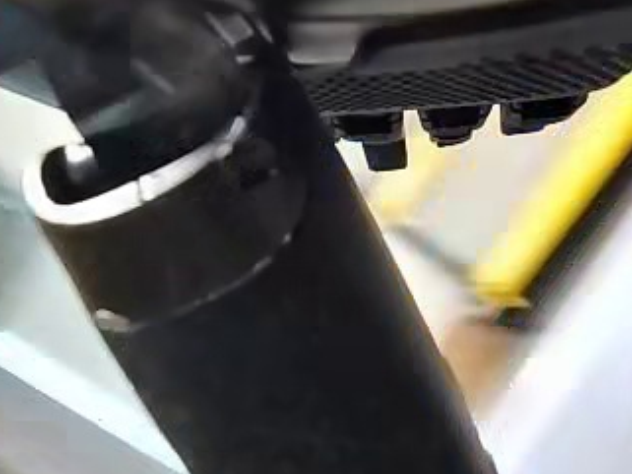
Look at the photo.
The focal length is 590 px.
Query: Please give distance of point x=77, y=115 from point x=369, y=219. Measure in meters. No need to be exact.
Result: roughly 0.03 meters
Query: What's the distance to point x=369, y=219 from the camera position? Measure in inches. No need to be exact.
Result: About 3 inches from the camera.
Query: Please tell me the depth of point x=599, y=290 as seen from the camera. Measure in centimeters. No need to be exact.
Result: Looks like 29 centimeters.
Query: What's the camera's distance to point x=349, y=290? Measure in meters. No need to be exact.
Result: Roughly 0.06 meters.
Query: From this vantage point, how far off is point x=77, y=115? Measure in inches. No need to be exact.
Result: It's about 2 inches away.
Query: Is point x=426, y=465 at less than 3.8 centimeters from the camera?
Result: No.
